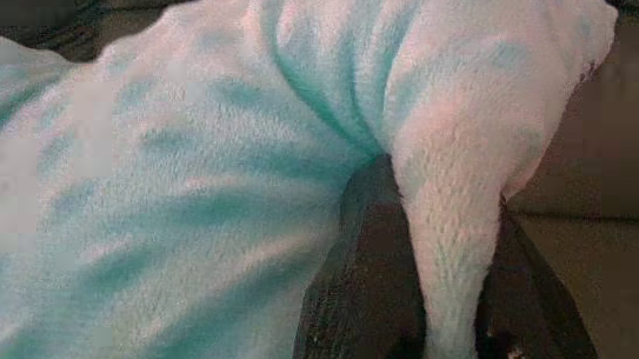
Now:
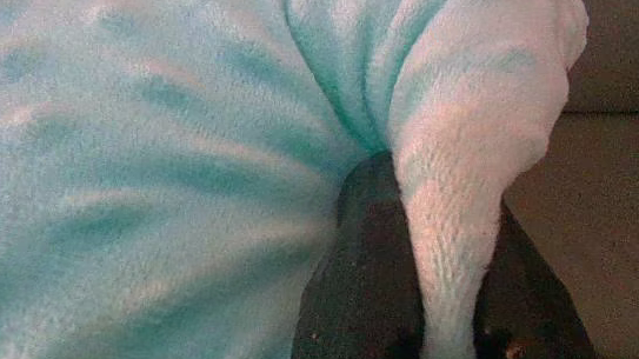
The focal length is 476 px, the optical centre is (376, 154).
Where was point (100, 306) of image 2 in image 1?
moved
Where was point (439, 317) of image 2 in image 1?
moved
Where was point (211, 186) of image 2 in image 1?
moved
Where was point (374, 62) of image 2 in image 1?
moved
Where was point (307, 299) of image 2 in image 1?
on the gripper
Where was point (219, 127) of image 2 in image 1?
moved
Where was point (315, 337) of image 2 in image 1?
on the gripper
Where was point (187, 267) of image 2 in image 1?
moved
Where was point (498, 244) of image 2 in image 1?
on the gripper
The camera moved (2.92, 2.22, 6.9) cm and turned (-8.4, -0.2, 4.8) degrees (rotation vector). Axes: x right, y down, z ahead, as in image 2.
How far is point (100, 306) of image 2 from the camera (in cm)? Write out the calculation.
Match in image 1: it moved, so can't triangulate
Estimated depth ≈ 6.7 cm
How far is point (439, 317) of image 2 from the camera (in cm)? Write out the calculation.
Match in image 1: it moved, so can't triangulate
Estimated depth ≈ 6.1 cm
